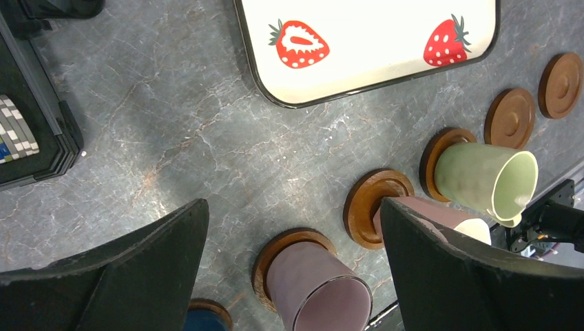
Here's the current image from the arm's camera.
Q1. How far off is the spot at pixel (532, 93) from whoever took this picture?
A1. about 48.7 centimeters

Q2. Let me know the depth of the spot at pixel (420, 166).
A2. about 41.3 centimeters

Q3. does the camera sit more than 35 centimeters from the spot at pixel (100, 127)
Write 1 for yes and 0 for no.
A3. 0

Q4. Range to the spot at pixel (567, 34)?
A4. about 49.2 centimeters

